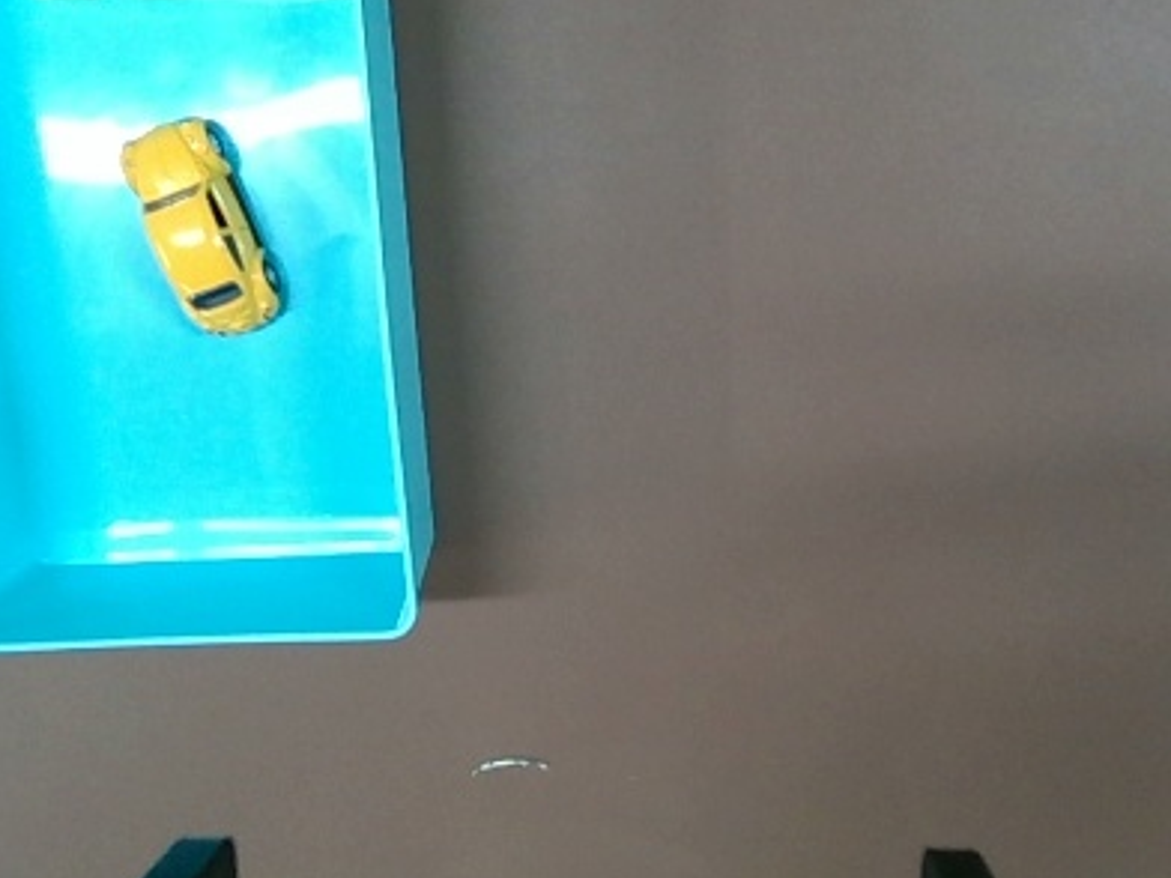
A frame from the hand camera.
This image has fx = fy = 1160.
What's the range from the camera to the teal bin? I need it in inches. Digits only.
24.5
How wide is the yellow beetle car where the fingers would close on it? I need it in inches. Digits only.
1.8
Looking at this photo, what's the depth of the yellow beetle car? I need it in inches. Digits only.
21.9
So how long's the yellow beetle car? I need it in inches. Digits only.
4.0
